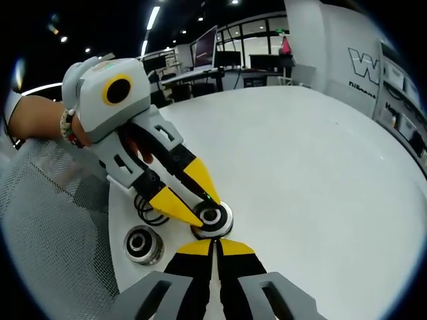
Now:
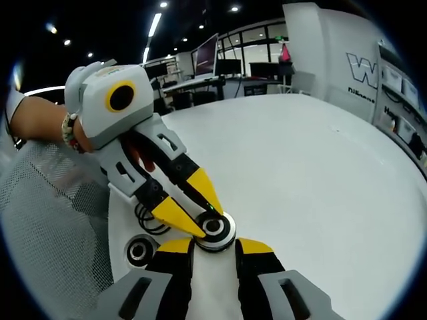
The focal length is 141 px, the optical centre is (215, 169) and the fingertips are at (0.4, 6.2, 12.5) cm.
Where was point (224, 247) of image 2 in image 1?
[221, 236]
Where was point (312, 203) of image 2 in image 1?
[309, 194]
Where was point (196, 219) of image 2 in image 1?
[194, 208]
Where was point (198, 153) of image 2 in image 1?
[195, 144]
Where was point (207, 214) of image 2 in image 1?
[205, 203]
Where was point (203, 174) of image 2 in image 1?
[200, 164]
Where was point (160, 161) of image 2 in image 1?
[158, 153]
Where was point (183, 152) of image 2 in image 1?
[180, 142]
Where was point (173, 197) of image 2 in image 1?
[171, 187]
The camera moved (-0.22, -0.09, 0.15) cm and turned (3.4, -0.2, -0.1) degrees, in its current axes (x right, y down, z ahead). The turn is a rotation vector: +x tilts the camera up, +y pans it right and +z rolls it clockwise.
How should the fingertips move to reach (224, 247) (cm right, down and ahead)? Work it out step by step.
Same point in image 1: (221, 236)
Lens distortion: too large to triangulate
Depth ≈ 11.5 cm
Right of the camera ≈ 0.8 cm
Down from the camera ≈ 7.1 cm
From the fingertips = (right, down, depth) - fingertips = (0.8, 7.1, 11.5) - (0.4, 6.2, 12.5) = (0.4, 0.9, -1.0) cm
Between the fingers? yes
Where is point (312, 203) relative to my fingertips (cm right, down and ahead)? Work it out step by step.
Same point in image 1: (309, 194)
Lens distortion: too large to triangulate
Depth ≈ 14.7 cm
Right of the camera ≈ 12.5 cm
Down from the camera ≈ 4.3 cm
From the fingertips = (right, down, depth) - fingertips = (12.5, 4.3, 14.7) - (0.4, 6.2, 12.5) = (12.1, -1.9, 2.2) cm
Between the fingers? no
